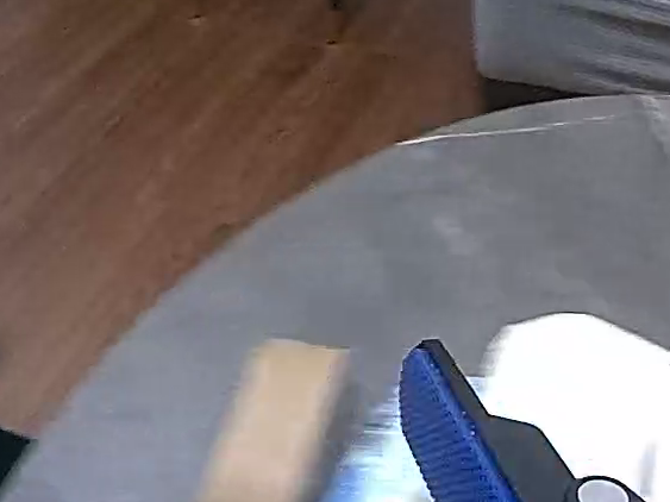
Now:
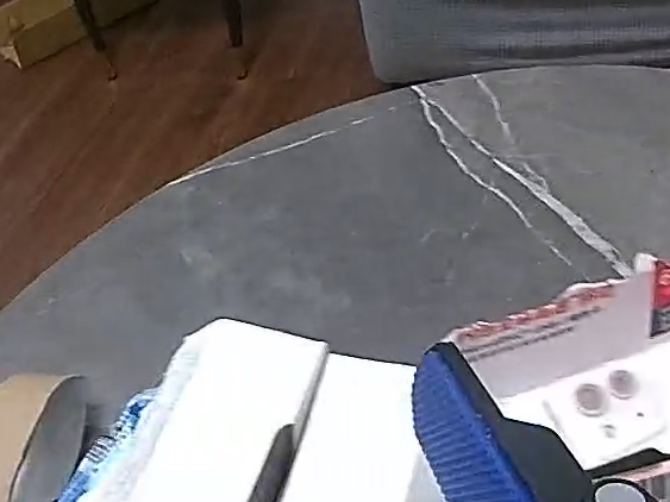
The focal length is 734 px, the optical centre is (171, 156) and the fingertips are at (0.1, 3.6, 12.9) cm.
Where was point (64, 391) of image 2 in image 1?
[336, 368]
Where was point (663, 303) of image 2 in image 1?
out of view
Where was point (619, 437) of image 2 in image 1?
out of view
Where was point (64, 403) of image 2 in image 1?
[334, 382]
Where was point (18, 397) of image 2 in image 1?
[295, 370]
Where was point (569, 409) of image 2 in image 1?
out of view
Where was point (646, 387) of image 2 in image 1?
out of view
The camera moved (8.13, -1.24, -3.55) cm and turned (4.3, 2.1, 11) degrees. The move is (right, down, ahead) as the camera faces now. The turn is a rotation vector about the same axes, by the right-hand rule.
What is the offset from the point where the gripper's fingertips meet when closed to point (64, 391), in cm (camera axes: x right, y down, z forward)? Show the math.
In image 1: (336, 368)
Lens distortion: small
With the camera's turn undone = (336, 368) rotated by (-4.3, -2.1, -11) degrees = (355, 393)
Parallax in x = 355 - 64 = 291 px
Pixels from centre = 355 - 171 = 184 px
Depth = (focal length * move right - pixels from centre * move ahead) / parallax = (734 * 8.13 - 184 * (-3.55)) / 291 = (5967.42 - (-653.2)) / 291 = 6620.62 / 291 = 22.8 cm
Right of the camera ~ -3.5 cm
Down from the camera ~ 7.6 cm
Offset = (right, down, depth) - fingertips = (-3.5, 7.6, 22.8) - (0.1, 3.6, 12.9) = (-3.6, 4.0, 9.9) cm
Between the fingers? no
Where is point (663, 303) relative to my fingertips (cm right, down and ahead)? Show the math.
In image 1: out of view, so can't triangulate
Depth by eye ~ 15.1 cm
Right of the camera ~ 12.3 cm
Down from the camera ~ 3.7 cm
Offset = (right, down, depth) - fingertips = (12.3, 3.7, 15.1) - (0.1, 3.6, 12.9) = (12.2, 0.1, 2.2) cm
Between the fingers? no
